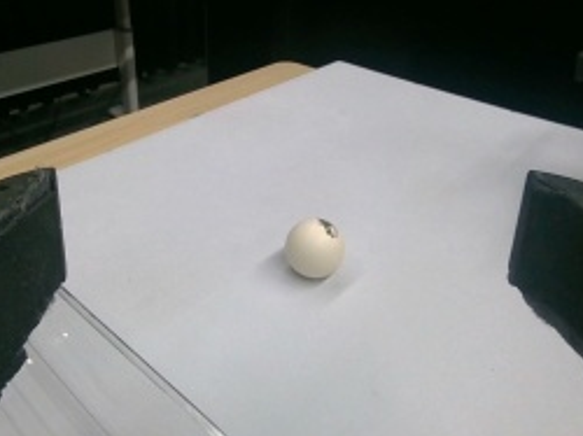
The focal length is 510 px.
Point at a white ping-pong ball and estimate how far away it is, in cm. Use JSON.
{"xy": [315, 243], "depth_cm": 33.6}
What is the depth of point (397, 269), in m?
0.37
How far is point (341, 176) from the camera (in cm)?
48.0
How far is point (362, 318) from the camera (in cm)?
32.7
